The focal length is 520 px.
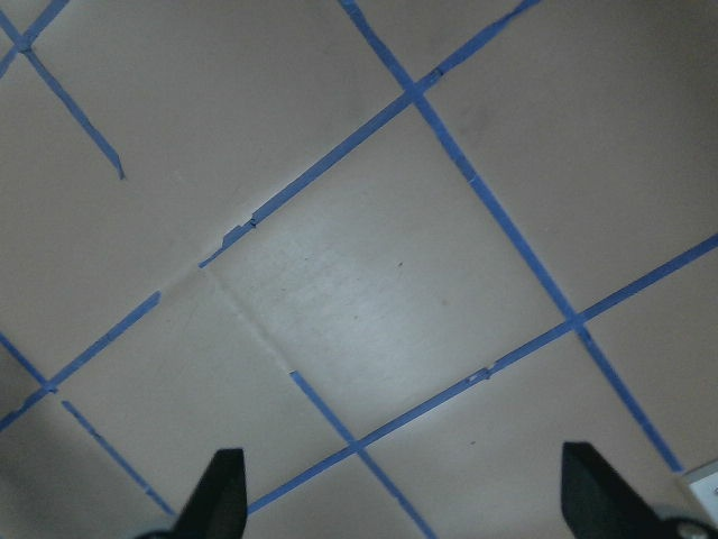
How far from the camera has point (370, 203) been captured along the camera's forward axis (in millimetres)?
450

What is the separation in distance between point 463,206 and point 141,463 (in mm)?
447

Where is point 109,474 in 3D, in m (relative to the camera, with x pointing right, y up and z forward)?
(-0.286, -0.232, 0.590)

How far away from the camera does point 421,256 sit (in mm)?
459

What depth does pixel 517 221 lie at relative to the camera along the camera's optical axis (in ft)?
1.44

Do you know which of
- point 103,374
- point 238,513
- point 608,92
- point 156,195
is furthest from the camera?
point 103,374

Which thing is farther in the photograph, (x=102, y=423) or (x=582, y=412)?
(x=102, y=423)

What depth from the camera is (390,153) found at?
17.12 inches

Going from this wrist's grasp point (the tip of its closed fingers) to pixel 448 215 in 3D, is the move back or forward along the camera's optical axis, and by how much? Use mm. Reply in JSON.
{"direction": "forward", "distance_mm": 284}

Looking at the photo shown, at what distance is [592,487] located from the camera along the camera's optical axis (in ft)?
0.41

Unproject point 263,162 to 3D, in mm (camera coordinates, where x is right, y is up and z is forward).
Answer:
(-85, 93, 452)

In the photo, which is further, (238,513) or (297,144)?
(297,144)

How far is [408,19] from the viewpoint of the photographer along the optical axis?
15.81 inches

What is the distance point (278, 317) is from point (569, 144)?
0.29 m

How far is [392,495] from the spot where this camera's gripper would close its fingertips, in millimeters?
423

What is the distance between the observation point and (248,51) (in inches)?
16.74

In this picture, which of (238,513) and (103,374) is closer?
(238,513)

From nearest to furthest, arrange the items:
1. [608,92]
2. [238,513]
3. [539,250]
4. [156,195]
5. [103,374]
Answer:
[238,513]
[608,92]
[539,250]
[156,195]
[103,374]

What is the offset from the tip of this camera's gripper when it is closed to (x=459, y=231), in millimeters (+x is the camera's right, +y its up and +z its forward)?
(72, 90, 287)

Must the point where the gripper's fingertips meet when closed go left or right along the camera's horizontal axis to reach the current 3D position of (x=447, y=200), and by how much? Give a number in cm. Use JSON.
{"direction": "right", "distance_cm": 6.1}

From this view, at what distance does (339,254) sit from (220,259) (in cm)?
11.3

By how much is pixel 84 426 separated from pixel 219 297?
0.772 feet

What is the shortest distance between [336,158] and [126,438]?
386 millimetres

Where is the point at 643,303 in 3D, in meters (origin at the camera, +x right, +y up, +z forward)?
(0.241, -0.029, 0.445)

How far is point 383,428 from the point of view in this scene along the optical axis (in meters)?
0.52

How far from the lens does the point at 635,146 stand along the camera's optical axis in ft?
1.33

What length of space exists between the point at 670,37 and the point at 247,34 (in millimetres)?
322
